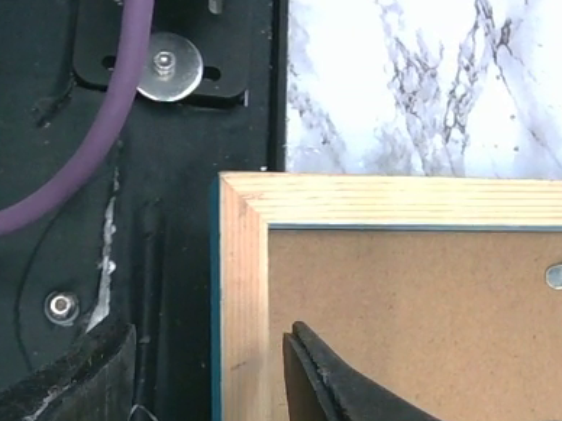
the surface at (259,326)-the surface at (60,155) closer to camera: The surface at (259,326).
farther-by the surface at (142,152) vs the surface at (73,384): 12.5 centimeters.
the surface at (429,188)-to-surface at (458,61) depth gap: 8.2 centimeters.
